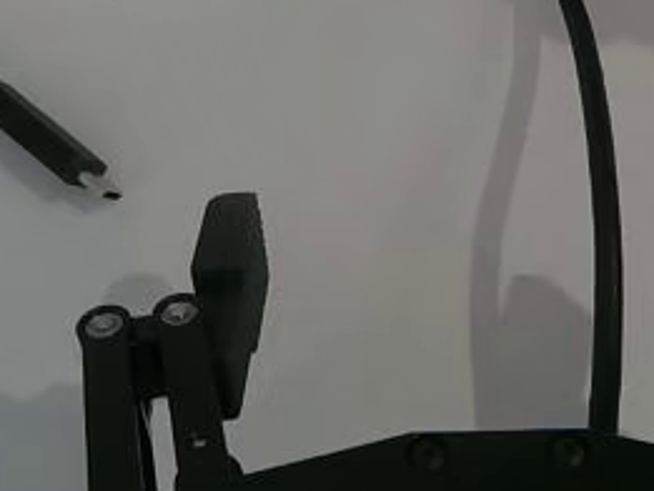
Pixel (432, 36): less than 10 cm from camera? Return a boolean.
False
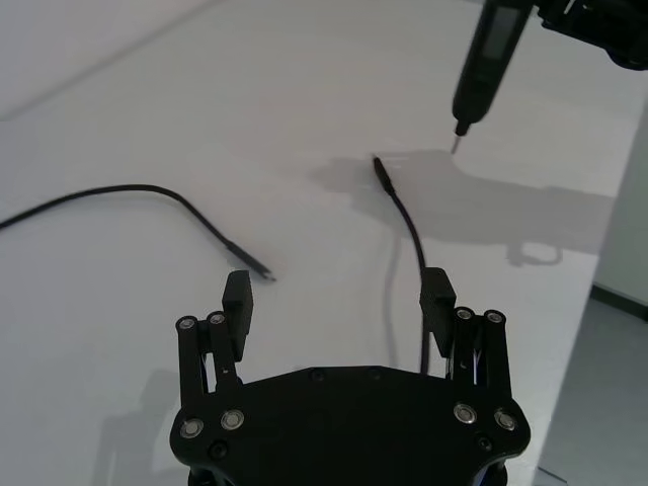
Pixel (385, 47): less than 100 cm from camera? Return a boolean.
True
